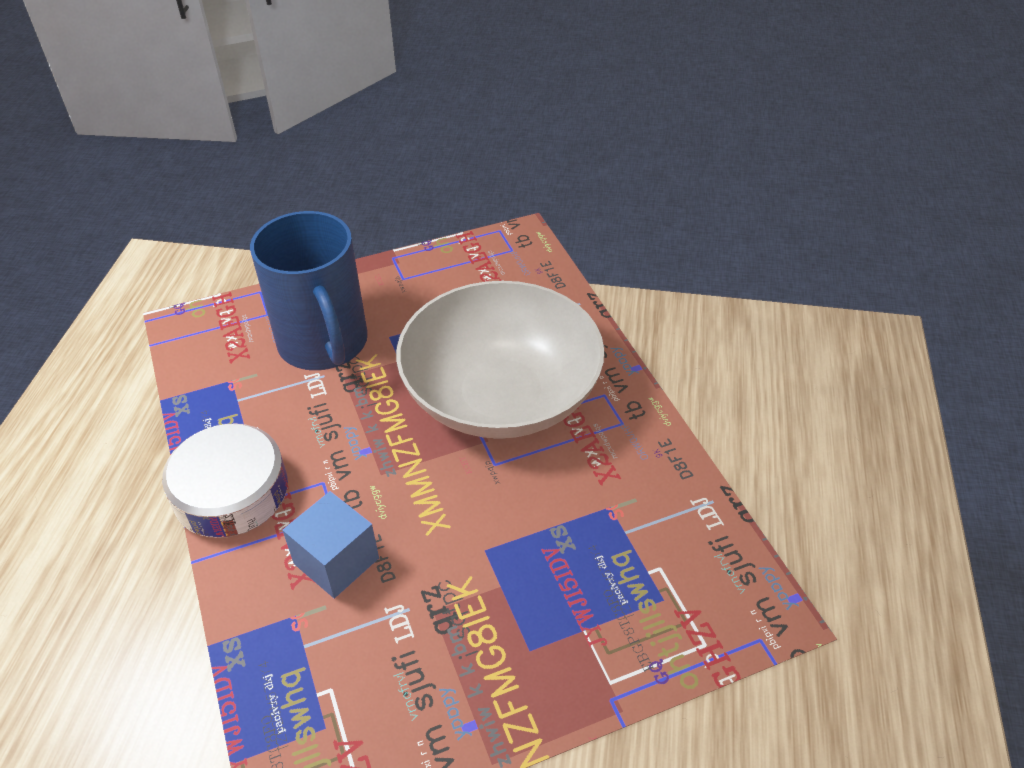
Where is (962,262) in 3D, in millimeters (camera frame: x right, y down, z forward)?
(912, -246, 1887)

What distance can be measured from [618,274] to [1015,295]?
77.2cm

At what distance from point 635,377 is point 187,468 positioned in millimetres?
360

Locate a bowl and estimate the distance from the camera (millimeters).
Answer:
(500, 358), 790 millimeters

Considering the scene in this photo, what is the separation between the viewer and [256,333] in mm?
820

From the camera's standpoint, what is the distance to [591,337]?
2.472ft

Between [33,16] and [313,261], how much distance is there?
1.653 meters

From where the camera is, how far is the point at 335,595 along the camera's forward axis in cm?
63.8

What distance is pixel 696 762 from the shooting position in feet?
1.844

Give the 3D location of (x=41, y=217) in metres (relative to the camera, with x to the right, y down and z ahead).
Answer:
(-1.020, -0.361, 2.018)

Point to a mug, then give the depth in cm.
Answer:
[311, 289], 72.4 cm

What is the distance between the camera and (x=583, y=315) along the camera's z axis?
76.1cm

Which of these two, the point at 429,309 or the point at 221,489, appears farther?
the point at 429,309

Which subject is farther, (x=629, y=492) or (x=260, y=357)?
(x=260, y=357)

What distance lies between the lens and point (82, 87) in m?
2.141

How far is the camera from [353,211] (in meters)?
2.022

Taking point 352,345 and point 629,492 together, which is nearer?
point 629,492

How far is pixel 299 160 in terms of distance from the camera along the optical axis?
215.8 centimetres

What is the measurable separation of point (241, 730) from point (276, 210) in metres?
1.604
